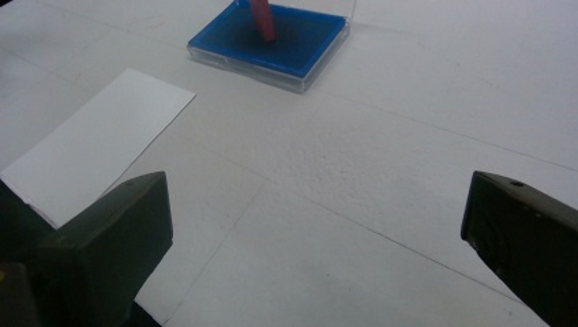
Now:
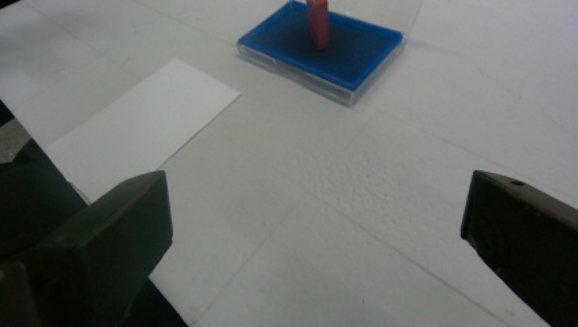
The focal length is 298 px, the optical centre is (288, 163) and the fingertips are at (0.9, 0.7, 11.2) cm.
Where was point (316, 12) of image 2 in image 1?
[258, 6]
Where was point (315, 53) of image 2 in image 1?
[264, 46]
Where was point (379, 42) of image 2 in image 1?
[324, 29]
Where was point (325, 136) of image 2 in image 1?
[280, 125]
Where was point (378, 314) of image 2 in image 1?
[343, 284]
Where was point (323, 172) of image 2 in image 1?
[281, 158]
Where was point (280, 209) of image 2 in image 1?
[242, 199]
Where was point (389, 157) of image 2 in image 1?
[342, 136]
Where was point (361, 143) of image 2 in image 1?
[315, 126]
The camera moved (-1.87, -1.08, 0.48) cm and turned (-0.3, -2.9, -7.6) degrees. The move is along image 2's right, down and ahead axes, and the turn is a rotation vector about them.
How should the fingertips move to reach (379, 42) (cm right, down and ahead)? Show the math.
Same point in image 1: (324, 29)
Lens distortion: small
Corrected for the turn = (324, 29) rotated by (0.3, 2.9, 7.6) degrees = (357, 33)
Parallax in x = 357 - 379 = -22 px
Pixels from centre = 357 - 288 = 69 px
Depth = (focal length · move right - pixels from centre · move ahead) / parallax = (298 · (-1.87) - 69 · 0.48) / (-22) = (-557.26 - 33.12) / (-22) = -590.38 / (-22) = 26.8 cm
Right of the camera = (x - centre x) · depth / focal length = (379 - 288) · 26.8 / 298 = 8.2 cm
Down from the camera = (y - centre y) · depth / focal length = (42 - 163) · 26.8 / 298 = -10.9 cm
Offset = (right, down, depth) - fingertips = (8.2, -10.9, 26.8) - (0.9, 0.7, 11.2) = (7.3, -11.6, 15.6) cm
Between the fingers? no
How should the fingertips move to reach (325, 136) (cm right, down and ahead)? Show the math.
Same point in image 1: (280, 125)
Lens distortion: small
Corrected for the turn = (280, 125) rotated by (0.3, 2.9, 7.6) degrees = (300, 124)
Parallax in x = 300 - 325 = -25 px
Pixels from centre = 300 - 288 = 12 px
Depth = (focal length · move right - pixels from centre · move ahead) / parallax = (298 · (-1.87) - 12 · 0.48) / (-25) = (-557.26 - 5.76) / (-25) = -563.02 / (-25) = 22.5 cm
Right of the camera = (x - centre x) · depth / focal length = (325 - 288) · 22.5 / 298 = 2.8 cm
Down from the camera = (y - centre y) · depth / focal length = (136 - 163) · 22.5 / 298 = -2.0 cm
Offset = (right, down, depth) - fingertips = (2.8, -2.0, 22.5) - (0.9, 0.7, 11.2) = (1.9, -2.7, 11.3) cm
Between the fingers? no
